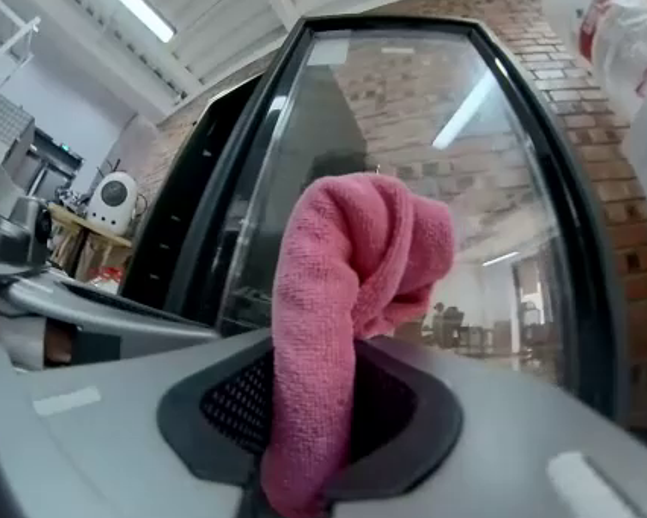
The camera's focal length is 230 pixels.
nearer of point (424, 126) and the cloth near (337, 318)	The cloth near (337, 318).
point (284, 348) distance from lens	80 mm.
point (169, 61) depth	1772 mm.
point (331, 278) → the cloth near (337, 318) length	14 mm.
